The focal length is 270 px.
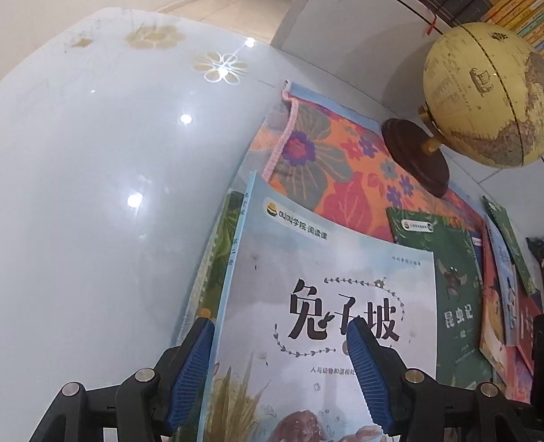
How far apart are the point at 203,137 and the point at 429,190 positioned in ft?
0.949

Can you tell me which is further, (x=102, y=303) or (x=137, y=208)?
(x=137, y=208)

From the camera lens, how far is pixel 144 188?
0.186 metres

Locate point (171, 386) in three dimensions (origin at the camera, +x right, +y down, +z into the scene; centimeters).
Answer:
(-3.0, 4.7, 6.3)

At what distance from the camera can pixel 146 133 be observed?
0.681ft

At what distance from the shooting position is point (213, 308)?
0.449ft

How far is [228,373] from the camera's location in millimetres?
108

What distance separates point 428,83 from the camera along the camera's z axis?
0.821 ft

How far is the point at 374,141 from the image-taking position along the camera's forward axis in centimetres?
31.8

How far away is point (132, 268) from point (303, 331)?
11.4 centimetres

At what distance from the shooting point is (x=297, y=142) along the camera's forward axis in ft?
0.792

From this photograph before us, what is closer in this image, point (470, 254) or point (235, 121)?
point (235, 121)

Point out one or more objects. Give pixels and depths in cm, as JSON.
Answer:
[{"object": "orange floral quilted mat", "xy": [339, 162], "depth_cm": 25.3}, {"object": "glossy white table", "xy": [62, 179], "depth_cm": 16.3}]

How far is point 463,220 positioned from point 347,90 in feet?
0.869

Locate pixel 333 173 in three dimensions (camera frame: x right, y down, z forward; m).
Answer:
(0.056, -0.045, 0.242)

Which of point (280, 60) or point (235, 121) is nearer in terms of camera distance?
point (235, 121)

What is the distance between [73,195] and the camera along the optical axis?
161 mm

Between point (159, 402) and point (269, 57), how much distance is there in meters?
0.401
